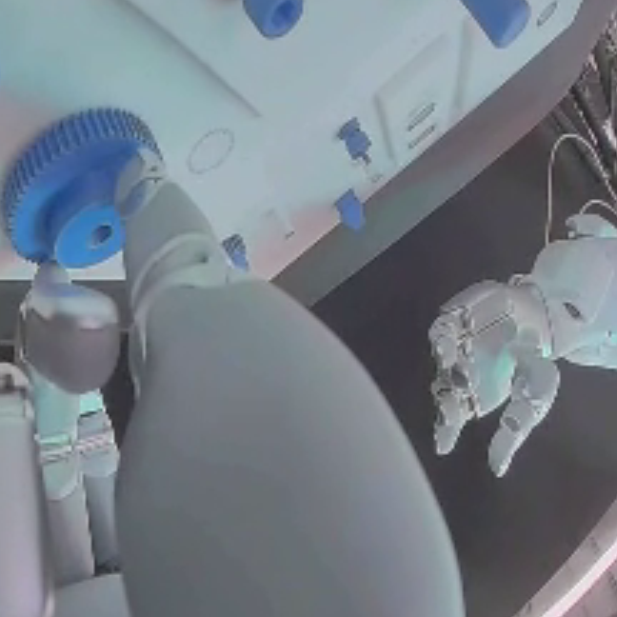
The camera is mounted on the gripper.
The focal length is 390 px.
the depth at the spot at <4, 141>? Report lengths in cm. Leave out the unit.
8.2
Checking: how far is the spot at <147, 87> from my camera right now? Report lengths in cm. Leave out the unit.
10.8
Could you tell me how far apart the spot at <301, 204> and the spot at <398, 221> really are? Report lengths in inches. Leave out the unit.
14.4
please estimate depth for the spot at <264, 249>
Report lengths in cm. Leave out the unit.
32.6
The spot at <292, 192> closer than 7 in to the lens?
no
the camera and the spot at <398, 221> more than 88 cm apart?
no
